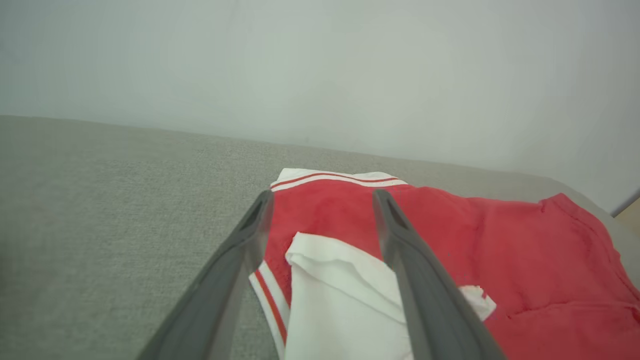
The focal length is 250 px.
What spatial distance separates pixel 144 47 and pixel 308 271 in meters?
0.408

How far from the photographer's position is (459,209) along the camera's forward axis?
0.833 ft

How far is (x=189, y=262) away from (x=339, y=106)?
0.380 metres

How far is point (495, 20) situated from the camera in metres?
0.397

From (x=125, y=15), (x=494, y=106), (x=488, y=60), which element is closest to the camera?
(x=125, y=15)

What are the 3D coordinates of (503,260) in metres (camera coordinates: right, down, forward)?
(0.179, 0.068, 0.230)

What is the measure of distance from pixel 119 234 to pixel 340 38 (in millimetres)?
389

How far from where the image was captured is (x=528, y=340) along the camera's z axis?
17.1 cm

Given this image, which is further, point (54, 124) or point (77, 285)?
point (54, 124)

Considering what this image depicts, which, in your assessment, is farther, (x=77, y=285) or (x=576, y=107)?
(x=576, y=107)

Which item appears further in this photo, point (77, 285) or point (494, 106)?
point (494, 106)

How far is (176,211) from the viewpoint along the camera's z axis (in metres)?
0.182

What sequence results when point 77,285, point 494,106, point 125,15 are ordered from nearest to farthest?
1. point 77,285
2. point 125,15
3. point 494,106

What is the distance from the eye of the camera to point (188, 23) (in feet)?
1.103

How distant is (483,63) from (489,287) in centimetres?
43.3

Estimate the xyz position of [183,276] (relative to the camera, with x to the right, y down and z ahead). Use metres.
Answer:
(-0.084, 0.053, 0.147)

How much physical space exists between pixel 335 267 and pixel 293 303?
39 mm

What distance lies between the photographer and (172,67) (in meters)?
0.366

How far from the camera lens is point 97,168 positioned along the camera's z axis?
0.202 meters

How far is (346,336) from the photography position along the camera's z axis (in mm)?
141

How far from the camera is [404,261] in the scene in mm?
74

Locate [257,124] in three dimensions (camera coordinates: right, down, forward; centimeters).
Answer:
(-11.6, -12.4, 44.6)

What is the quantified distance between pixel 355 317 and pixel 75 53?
50.7 centimetres
